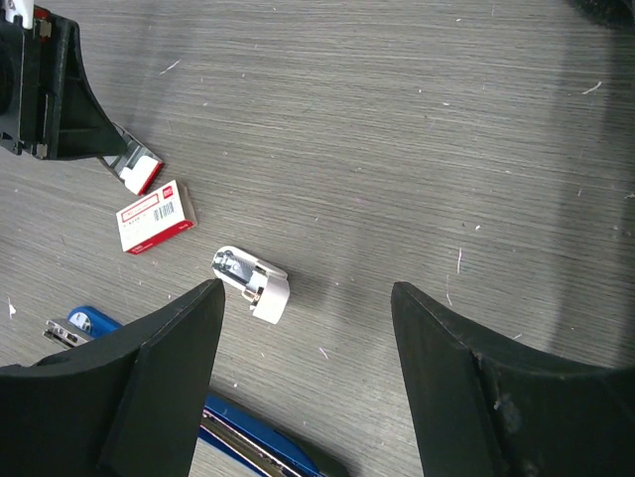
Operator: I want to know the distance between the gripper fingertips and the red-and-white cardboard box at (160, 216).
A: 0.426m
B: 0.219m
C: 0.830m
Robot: B
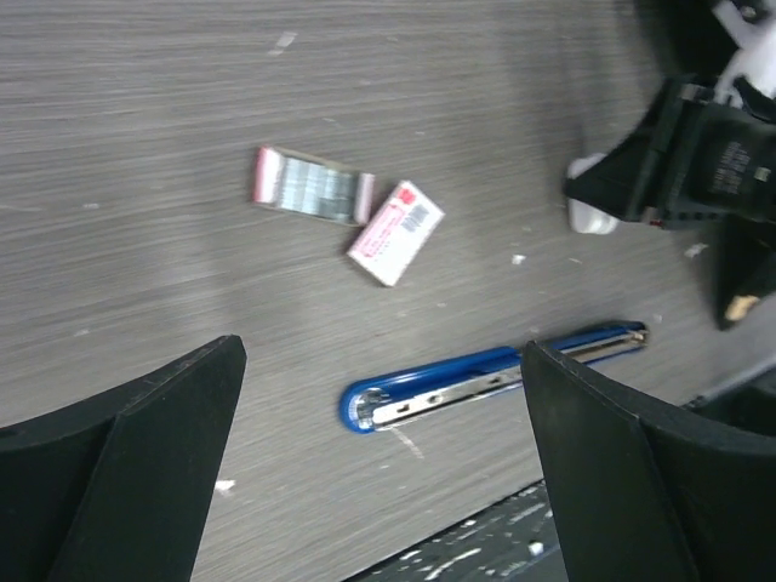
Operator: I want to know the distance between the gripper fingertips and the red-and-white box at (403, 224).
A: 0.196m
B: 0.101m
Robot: A
